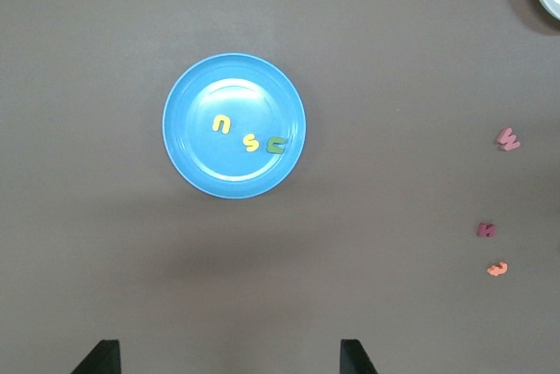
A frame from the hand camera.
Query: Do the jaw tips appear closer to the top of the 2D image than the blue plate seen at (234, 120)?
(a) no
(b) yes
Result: a
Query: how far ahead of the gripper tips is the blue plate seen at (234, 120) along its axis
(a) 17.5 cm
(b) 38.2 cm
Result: b
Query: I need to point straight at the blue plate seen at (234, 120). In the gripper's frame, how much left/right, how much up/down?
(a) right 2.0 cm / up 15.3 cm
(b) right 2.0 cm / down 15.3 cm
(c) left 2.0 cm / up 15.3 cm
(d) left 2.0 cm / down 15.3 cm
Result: c
